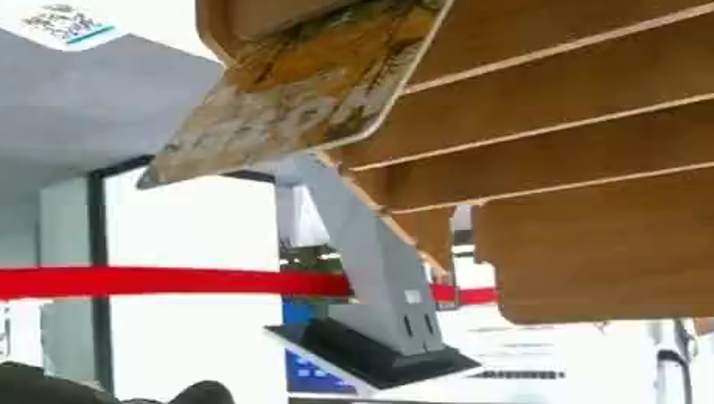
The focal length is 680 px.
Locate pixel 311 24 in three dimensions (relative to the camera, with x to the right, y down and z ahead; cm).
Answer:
(-1.1, -4.0, 15.5)

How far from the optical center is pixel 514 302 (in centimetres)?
26.9

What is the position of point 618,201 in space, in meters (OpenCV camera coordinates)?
(0.097, 0.000, 0.260)

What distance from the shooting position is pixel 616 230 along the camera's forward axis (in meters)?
0.258

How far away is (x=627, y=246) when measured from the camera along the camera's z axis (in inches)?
10.04

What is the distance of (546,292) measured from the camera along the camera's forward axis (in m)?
0.264

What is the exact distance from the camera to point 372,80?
115mm

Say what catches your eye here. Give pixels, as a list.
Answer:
- card [316, 78]

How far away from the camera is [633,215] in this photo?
25.7cm

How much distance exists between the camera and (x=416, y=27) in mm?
124

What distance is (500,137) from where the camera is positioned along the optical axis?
0.179 meters
